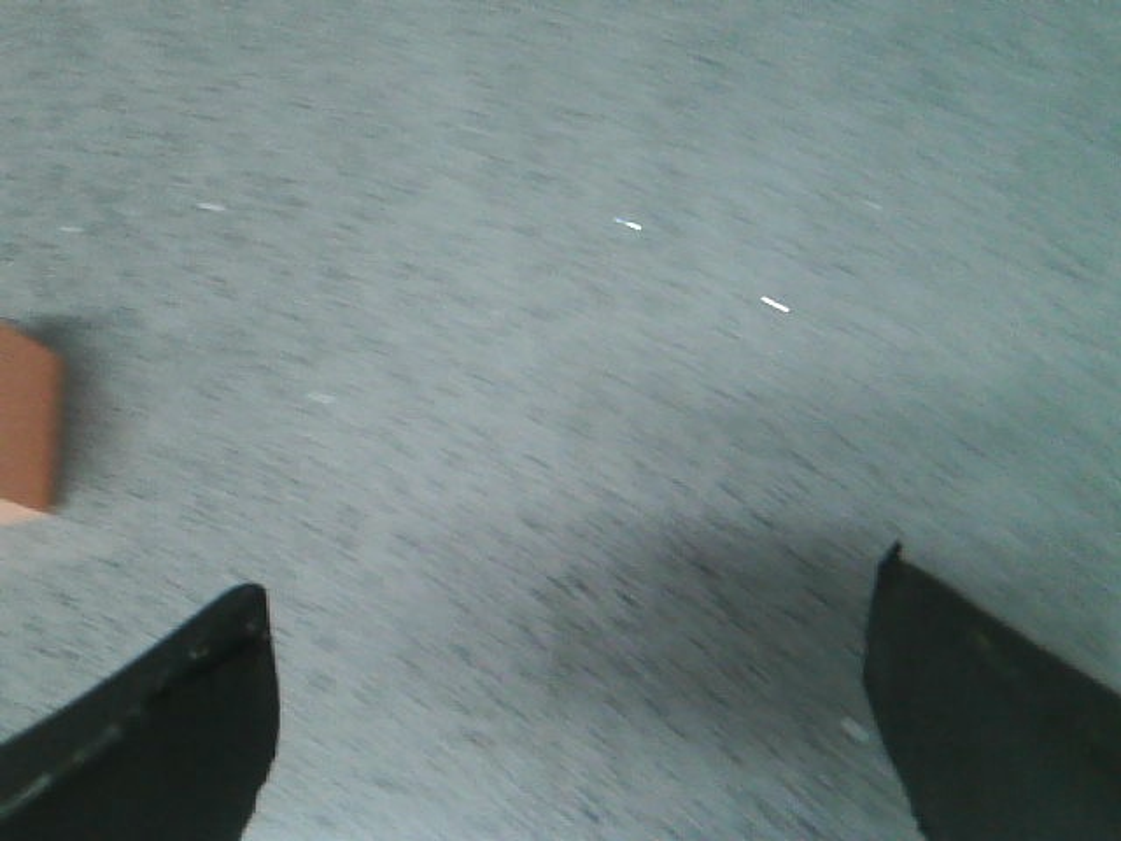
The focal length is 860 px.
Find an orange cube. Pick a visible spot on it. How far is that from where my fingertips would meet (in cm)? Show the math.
Where the fingertips would meet: pixel (576, 637), depth ≈ 11.7 cm
Orange cube: pixel (28, 367), depth ≈ 29.2 cm
Forward = object depth - fingertip depth = 29.2 - 11.7 = 17.5 cm
Right of the fingertips ≈ -18.0 cm
Down from the fingertips ≈ -4.3 cm
Total distance = √(forward² + right² + down²) = √(17.5² + (-18.0)² + (-4.3)²) = 25.5 cm
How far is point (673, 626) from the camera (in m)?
0.269
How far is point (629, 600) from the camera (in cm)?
27.3
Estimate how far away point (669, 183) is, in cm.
32.5
